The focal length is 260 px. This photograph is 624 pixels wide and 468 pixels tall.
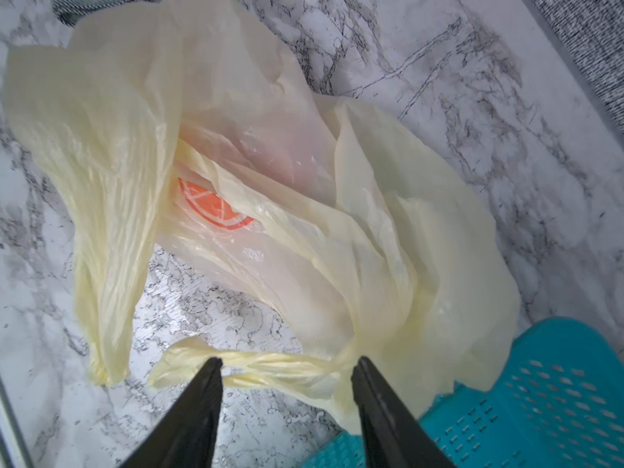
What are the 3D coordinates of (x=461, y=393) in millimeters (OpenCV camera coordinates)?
(151, 152, 287)

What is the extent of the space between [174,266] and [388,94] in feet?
1.006

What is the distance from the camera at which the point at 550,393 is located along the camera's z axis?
0.804 feet

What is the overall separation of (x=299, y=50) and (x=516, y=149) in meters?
0.281

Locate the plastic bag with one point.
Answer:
(368, 243)

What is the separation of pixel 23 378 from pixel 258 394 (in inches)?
9.13

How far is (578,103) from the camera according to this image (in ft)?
1.162

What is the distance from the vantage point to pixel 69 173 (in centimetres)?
11.6

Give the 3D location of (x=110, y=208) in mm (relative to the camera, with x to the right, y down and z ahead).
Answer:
(-102, -12, 123)

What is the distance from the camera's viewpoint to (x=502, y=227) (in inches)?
12.55

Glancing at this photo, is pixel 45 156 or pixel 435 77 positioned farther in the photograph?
pixel 435 77

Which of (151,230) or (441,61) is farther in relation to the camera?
(441,61)

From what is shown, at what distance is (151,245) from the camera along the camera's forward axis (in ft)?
0.438

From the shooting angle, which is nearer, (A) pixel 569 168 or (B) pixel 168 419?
(B) pixel 168 419

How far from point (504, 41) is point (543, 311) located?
30.8cm

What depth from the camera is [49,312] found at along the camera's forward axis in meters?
0.244

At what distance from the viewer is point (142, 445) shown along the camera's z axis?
0.058 m

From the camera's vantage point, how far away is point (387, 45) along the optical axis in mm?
328
